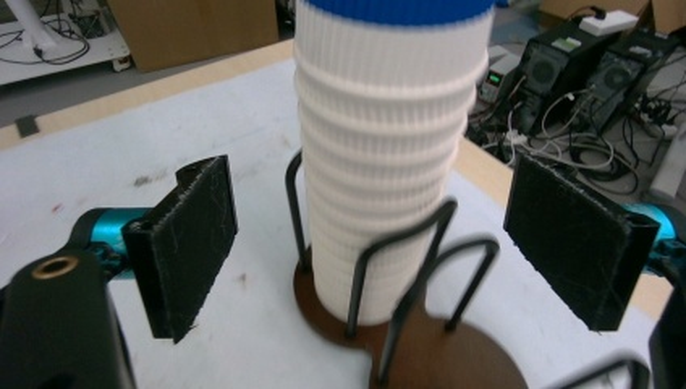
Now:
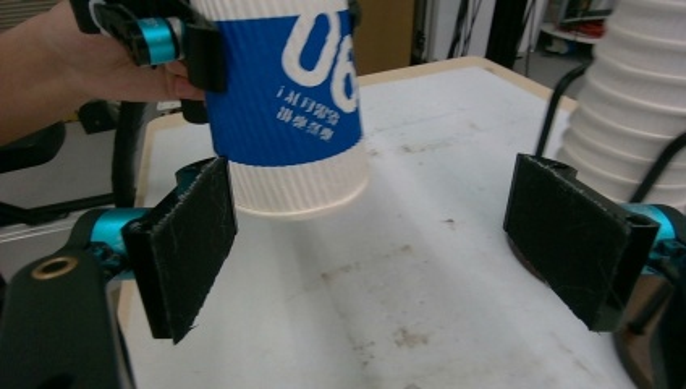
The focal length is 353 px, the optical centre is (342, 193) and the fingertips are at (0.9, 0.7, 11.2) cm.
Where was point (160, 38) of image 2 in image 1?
out of view
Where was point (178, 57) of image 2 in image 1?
out of view
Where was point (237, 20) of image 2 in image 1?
out of view
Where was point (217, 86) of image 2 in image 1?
out of view
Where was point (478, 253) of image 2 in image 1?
[265, 315]
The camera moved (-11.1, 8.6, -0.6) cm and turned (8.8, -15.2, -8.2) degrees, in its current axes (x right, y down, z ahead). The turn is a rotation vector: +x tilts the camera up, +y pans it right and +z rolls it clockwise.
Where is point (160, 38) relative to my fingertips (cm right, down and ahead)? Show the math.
Same point in image 1: out of view, so can't triangulate
Depth by eye ≈ 12.5 cm
Right of the camera = (x - centre x) · depth / focal length = (160 - 342) · 12.5 / 353 = -6.4 cm
Down from the camera = (y - centre y) · depth / focal length = (38 - 193) · 12.5 / 353 = -5.5 cm
From the fingertips = (right, down, depth) - fingertips = (-6.4, -5.5, 12.5) - (0.9, 0.7, 11.2) = (-7.3, -6.2, 1.3) cm
Between the fingers? no
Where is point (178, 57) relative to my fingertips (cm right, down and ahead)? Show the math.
Same point in image 1: out of view, so can't triangulate
Depth by eye ≈ 13.2 cm
Right of the camera = (x - centre x) · depth / focal length = (178 - 342) · 13.2 / 353 = -6.1 cm
Down from the camera = (y - centre y) · depth / focal length = (57 - 193) · 13.2 / 353 = -5.1 cm
From the fingertips = (right, down, depth) - fingertips = (-6.1, -5.1, 13.2) - (0.9, 0.7, 11.2) = (-7.0, -5.8, 2.0) cm
Between the fingers? no
